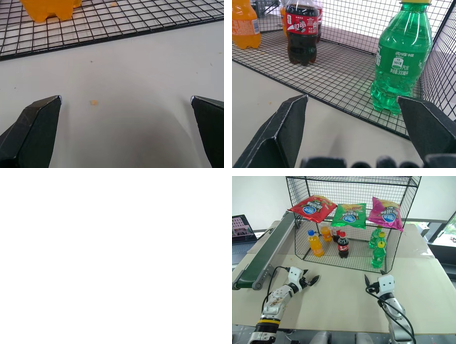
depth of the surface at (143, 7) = 0.205 meters.
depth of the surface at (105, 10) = 0.205 meters.
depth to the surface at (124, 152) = 0.099 meters.
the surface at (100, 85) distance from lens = 0.134 meters.
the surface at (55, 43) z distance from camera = 0.169 meters.
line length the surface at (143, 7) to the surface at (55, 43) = 0.098 meters.
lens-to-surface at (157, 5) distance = 0.206 meters.
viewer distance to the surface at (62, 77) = 0.141 meters.
